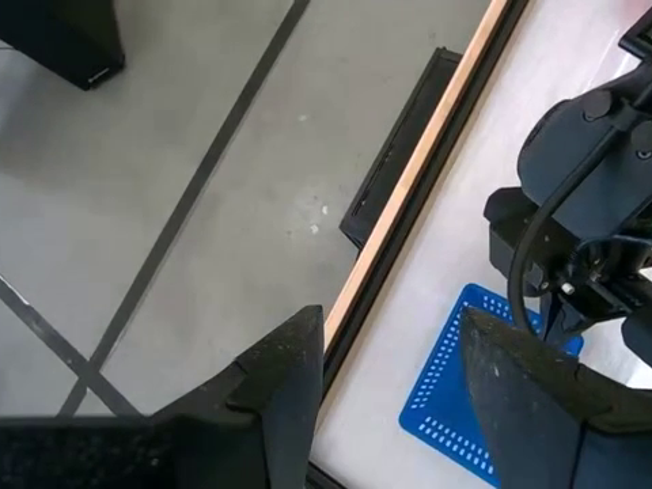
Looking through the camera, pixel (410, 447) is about 45 cm away.
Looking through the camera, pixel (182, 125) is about 186 cm away.
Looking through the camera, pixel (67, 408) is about 176 cm away.
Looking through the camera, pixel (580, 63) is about 47 cm away.
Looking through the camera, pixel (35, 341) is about 191 cm away.
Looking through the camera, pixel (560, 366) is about 7 cm away.
